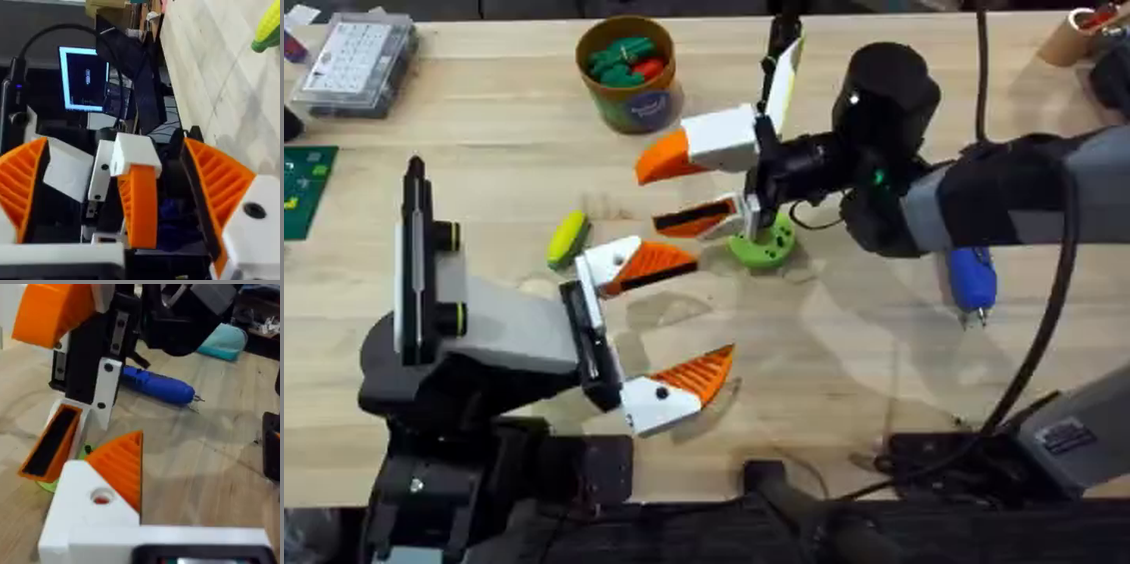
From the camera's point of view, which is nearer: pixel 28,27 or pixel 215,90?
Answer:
pixel 215,90
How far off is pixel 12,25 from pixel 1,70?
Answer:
roughly 0.70 m
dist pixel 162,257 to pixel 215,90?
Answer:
roughly 1.34 m
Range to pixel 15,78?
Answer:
roughly 0.31 m
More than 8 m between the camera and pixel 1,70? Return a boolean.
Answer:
false
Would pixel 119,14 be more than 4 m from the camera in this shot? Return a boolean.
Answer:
false
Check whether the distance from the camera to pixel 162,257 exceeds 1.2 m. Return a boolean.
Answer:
true
